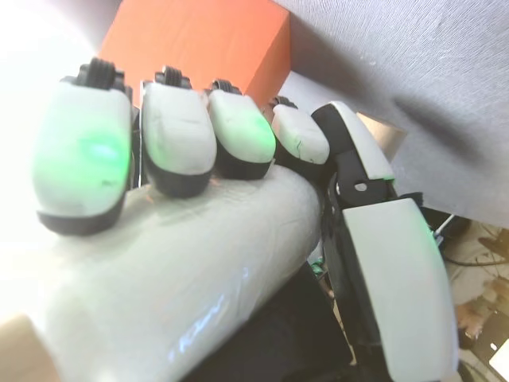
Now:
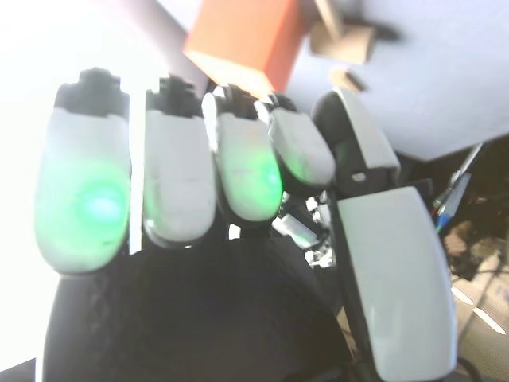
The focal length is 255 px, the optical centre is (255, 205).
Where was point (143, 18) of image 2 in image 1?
out of view
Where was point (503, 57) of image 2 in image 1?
out of view
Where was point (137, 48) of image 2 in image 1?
[49, 22]
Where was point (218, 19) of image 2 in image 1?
[141, 43]
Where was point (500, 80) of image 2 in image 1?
out of view
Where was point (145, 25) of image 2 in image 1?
out of view
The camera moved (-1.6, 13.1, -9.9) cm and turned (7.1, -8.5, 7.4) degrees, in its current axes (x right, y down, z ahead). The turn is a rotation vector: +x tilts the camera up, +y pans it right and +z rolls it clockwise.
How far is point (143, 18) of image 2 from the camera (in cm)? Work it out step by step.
In image 1: out of view, so can't triangulate
Estimated depth ~ 41.8 cm
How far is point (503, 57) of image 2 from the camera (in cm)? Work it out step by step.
In image 1: out of view, so can't triangulate
Estimated depth ~ 23.6 cm
